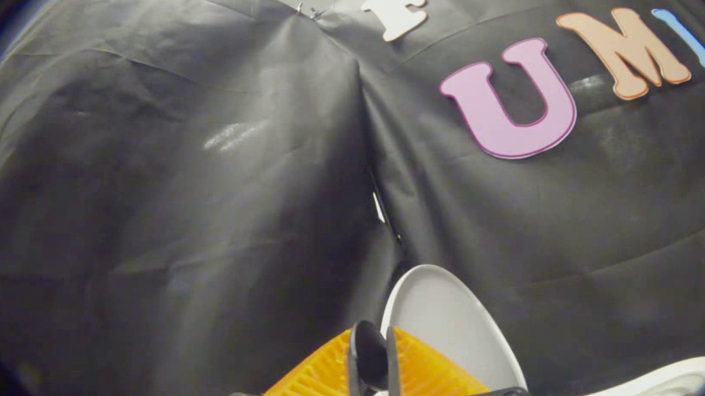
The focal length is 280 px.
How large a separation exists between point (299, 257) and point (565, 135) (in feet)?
1.81

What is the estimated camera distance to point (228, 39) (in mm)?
547

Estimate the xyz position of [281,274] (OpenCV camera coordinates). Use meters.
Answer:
(-0.088, 0.106, 0.317)

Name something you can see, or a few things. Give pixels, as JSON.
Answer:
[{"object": "white toilet lid", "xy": [454, 320]}]

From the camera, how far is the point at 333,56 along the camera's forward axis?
0.74 meters

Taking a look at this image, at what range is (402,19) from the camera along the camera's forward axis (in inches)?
27.89

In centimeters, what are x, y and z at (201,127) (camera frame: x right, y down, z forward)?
(-24.5, -13.0, 38.0)

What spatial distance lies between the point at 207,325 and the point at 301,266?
5.96 inches

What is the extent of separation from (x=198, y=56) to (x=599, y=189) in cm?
88.5

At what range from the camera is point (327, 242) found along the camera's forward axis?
0.39 meters

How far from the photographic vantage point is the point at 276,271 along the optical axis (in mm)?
314

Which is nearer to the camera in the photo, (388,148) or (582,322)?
(582,322)

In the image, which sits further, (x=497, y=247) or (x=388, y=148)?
(x=388, y=148)

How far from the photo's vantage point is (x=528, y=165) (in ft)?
1.55

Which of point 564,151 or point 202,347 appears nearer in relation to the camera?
point 202,347

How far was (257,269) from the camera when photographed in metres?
0.30

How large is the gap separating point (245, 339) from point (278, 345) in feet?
0.13

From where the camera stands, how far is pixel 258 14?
69.8cm
